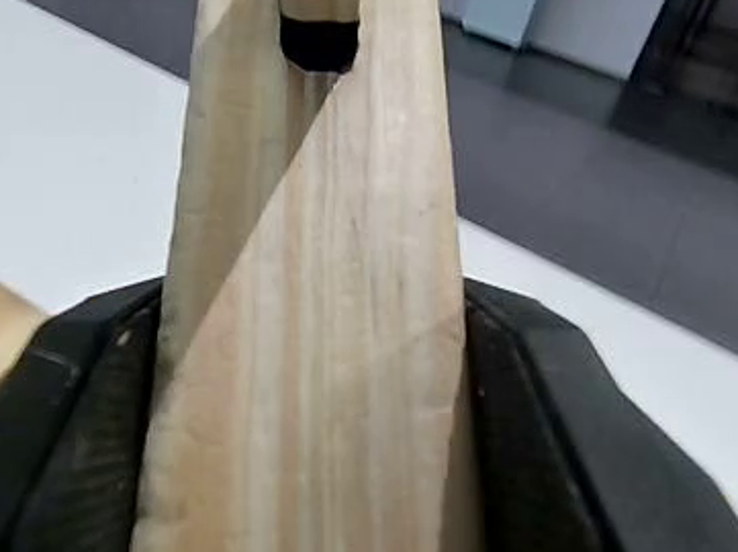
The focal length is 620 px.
<question>Give the 3D distance separating the point at [497, 305] and the point at [297, 215]. (Unit: inches) Just the number.</question>
<answer>1.2</answer>
<question>The point at [297, 215] is how far from the camera? (Unit: inches) Just the number.</question>
<answer>3.5</answer>
<question>Give me the depth of the point at [264, 166]. (Unit: inches) Just the number.</question>
<answer>3.6</answer>
<question>Checking: how far is the point at [266, 528] from my camera right now? (Unit: inches) Just the number.</question>
<answer>2.9</answer>
